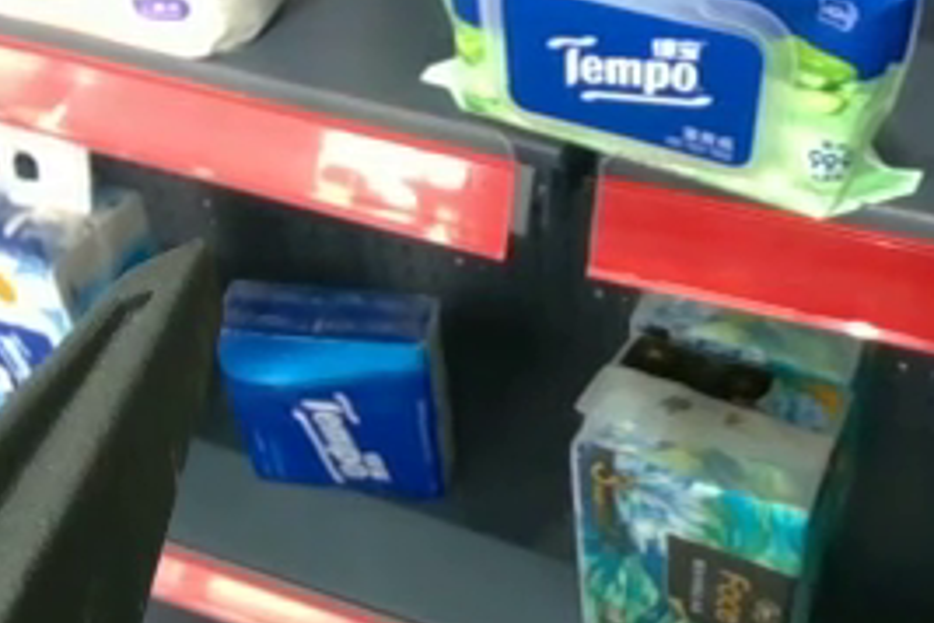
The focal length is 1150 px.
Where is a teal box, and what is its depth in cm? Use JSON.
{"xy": [12, 264], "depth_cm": 64.4}
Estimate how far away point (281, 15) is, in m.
0.47
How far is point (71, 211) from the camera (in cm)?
67.8
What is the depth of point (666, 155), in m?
0.40
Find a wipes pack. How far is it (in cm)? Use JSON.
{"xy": [680, 36], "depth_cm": 36.2}
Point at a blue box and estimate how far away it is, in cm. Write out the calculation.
Position in the image: (330, 355)
Edges: (328, 486), (345, 290)
Span in pixels = sqrt((345 - 328)^2 + (486 - 290)^2) = 197 px
Actual span: about 12.5 cm
Depth = focal length * actual span / span in pixels = 1150 * 12.5 / 197 = 73.0 cm
